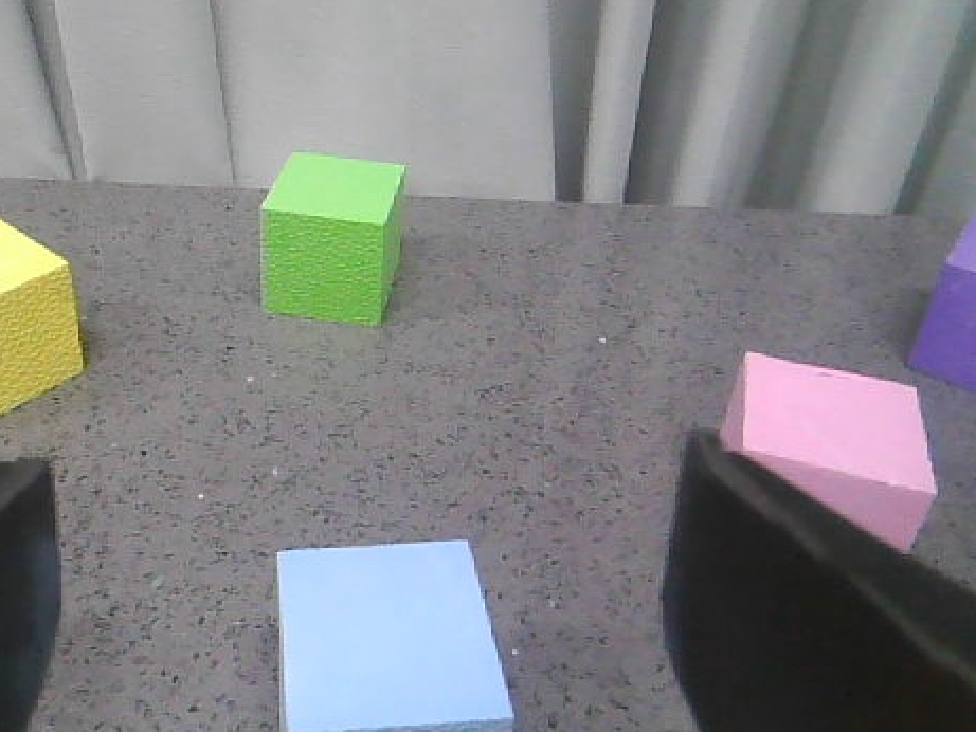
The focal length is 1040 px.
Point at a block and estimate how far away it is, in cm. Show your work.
Position in the image: (394, 703)
Edges: (283, 693), (505, 687)
Span in the image = √((505 - 283)² + (693 - 687)²) = 222 px
True span ≈ 5.9 cm
Depth = focal length · true span / span in the image = 1040 · 5.9 / 222 = 27.6 cm
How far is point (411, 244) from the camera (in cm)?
58.4
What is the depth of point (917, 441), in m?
0.369
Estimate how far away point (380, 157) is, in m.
0.625
